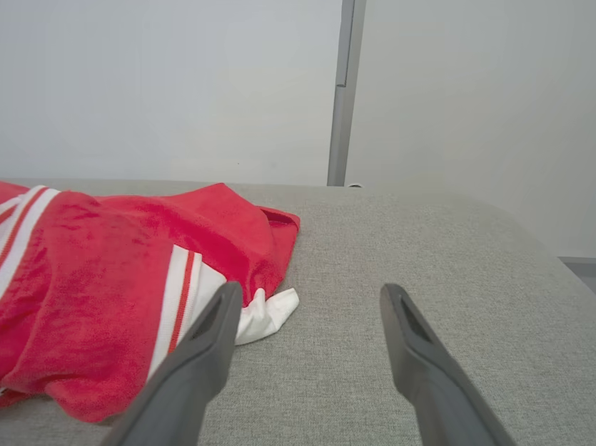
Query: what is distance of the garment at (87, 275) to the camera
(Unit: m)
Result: 0.161 meters
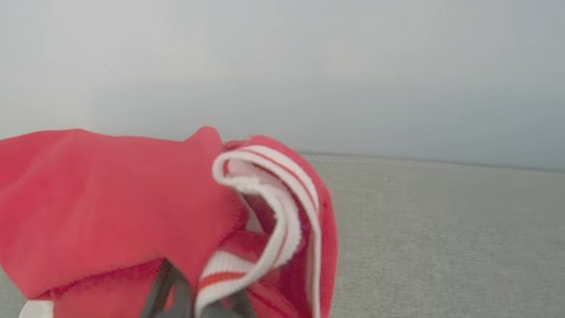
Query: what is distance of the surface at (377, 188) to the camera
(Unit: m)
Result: 0.382 meters
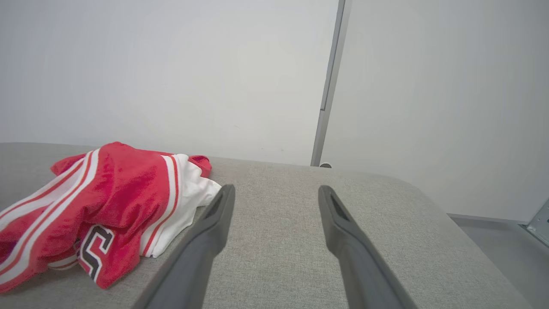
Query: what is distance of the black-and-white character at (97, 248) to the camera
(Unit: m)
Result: 0.190 meters
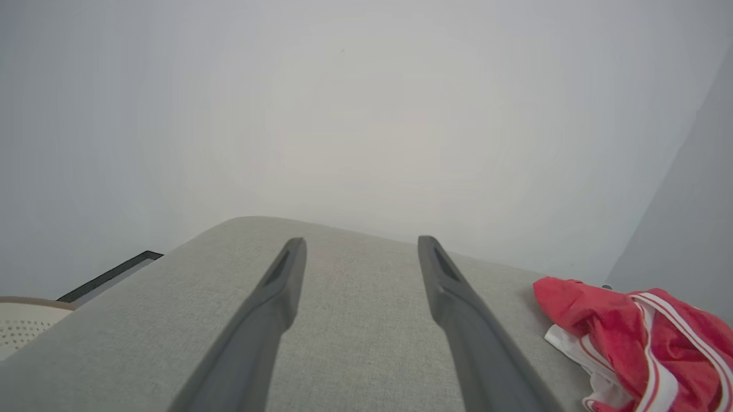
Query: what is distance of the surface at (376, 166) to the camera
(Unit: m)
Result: 0.609 meters
